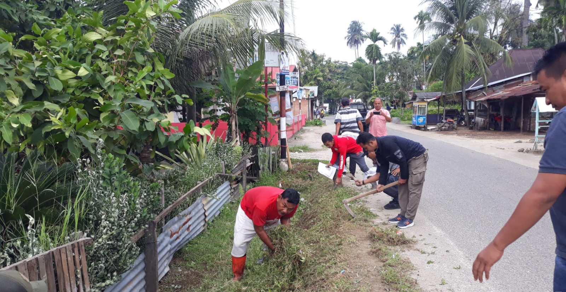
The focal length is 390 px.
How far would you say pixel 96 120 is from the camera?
14.1 feet

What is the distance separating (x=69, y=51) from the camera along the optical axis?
4.77 metres

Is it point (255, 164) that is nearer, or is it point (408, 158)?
point (408, 158)

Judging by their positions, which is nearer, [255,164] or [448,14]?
[255,164]

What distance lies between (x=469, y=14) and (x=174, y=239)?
86.3ft

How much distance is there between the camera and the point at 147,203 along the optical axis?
4.30 m

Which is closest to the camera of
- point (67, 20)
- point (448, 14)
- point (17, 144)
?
point (17, 144)

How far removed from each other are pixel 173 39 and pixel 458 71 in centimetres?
2113

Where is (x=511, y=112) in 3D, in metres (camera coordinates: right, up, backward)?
(14.21, 2.10, -24.39)

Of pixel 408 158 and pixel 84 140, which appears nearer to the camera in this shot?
pixel 84 140

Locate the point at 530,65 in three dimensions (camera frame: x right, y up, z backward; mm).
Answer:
(16365, 5299, -25953)

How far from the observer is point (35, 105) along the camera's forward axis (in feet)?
12.8

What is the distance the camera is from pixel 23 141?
4.09 m

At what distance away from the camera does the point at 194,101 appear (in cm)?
1023

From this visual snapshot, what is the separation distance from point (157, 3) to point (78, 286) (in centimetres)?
370

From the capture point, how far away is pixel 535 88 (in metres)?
20.0

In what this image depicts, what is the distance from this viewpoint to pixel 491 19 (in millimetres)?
27078

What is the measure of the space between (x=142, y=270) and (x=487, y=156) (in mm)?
12350

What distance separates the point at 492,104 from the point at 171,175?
25.3m

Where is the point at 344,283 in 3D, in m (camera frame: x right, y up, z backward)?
(0.60, -1.36, -3.88)

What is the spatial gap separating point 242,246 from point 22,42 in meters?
6.86

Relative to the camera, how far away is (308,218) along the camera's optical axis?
21.1 ft

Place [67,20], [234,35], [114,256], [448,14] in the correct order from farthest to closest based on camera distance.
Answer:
1. [448,14]
2. [234,35]
3. [67,20]
4. [114,256]
